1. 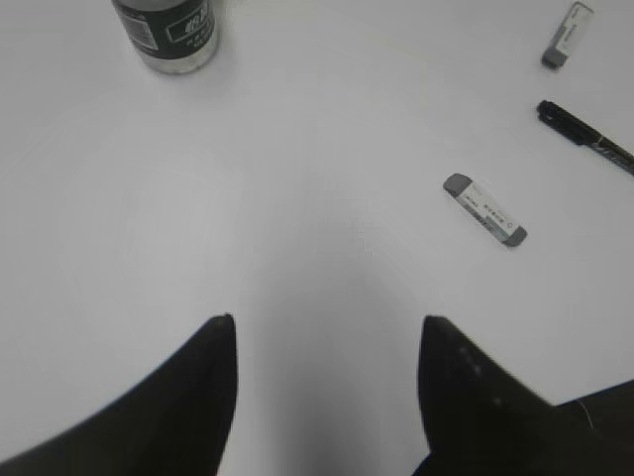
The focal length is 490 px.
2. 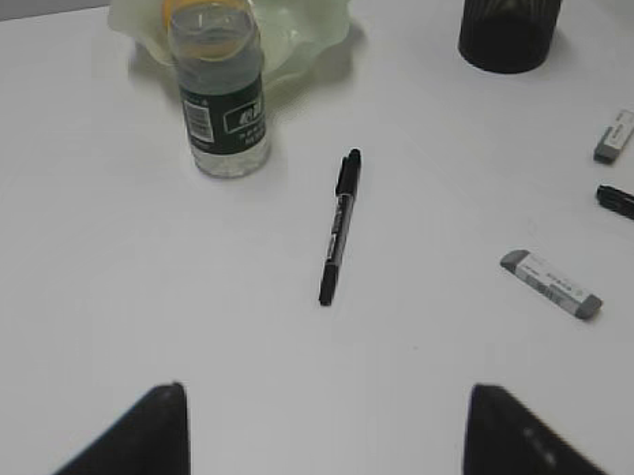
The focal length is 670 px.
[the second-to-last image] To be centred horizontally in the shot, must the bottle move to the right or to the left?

Right

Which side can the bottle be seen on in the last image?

Left

